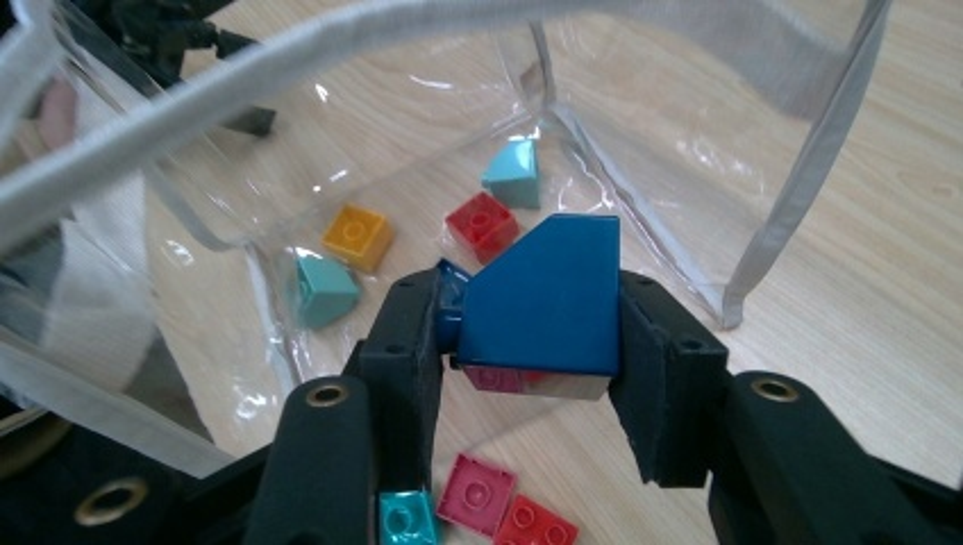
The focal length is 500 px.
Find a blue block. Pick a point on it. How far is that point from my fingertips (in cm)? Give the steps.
Where the fingertips would meet: pixel (519, 301), depth ≈ 11.2 cm
Blue block: pixel (509, 178), depth ≈ 29.9 cm
Ahead = object depth − fingertip depth = 29.9 − 11.2 = 18.7 cm
Right of the fingertips ≈ 0.9 cm
Down from the fingertips ≈ -6.4 cm
Straight-line distance = √(ahead² + right² + down²) = √(18.7² + 0.9² + (-6.4)²) = 19.8 cm
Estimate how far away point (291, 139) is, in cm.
38.8
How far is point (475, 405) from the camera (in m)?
0.270
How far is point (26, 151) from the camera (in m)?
0.358
